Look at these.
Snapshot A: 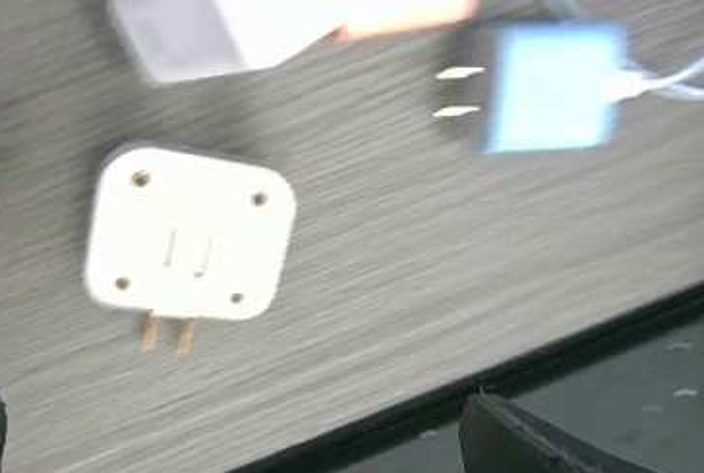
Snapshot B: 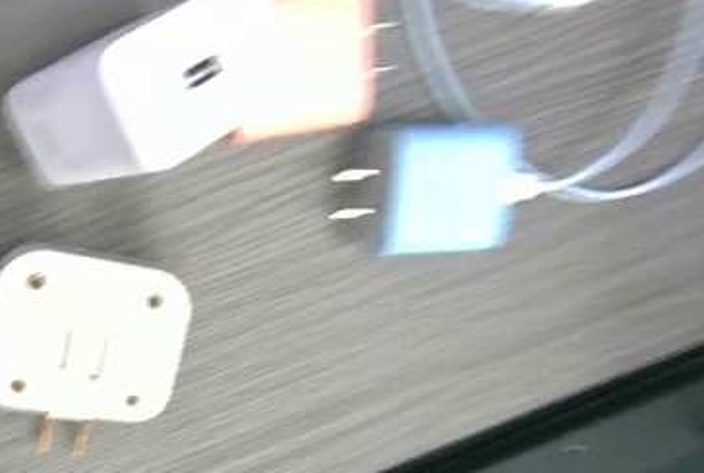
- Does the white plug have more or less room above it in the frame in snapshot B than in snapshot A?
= more
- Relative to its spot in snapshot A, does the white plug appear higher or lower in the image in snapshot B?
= lower
